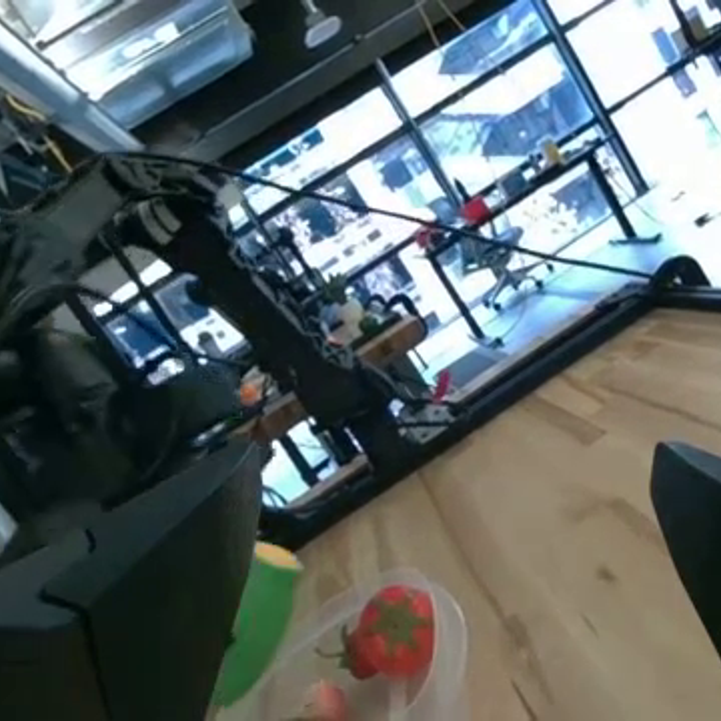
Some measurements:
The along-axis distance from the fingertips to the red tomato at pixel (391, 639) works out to 221 mm.
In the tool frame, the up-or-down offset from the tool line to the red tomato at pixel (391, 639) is 251 mm down.
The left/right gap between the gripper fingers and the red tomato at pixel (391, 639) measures 25 mm to the left.
